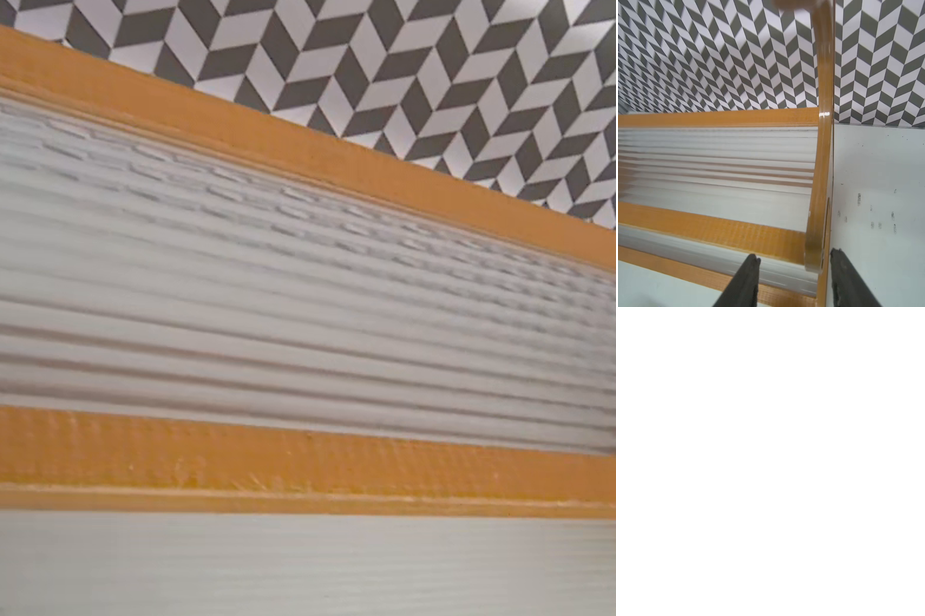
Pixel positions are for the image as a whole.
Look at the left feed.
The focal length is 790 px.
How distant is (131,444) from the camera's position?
0.596 feet

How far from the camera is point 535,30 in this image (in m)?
0.519

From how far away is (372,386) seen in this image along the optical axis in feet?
0.873

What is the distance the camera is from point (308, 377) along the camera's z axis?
0.255m

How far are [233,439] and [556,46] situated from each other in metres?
0.419

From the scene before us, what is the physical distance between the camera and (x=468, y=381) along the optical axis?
293 mm

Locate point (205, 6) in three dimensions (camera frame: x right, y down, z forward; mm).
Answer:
(-56, -154, 470)

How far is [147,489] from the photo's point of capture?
0.582 feet

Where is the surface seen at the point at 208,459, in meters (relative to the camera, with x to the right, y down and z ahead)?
(-0.024, 0.036, 0.192)

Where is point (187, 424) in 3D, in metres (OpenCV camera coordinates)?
(-0.029, 0.029, 0.195)

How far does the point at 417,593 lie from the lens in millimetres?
401

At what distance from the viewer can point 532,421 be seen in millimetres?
299

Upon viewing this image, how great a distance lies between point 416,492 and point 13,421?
11.4 cm

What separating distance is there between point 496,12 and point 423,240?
240mm

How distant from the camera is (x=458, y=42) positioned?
1.692ft

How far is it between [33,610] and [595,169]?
0.494m
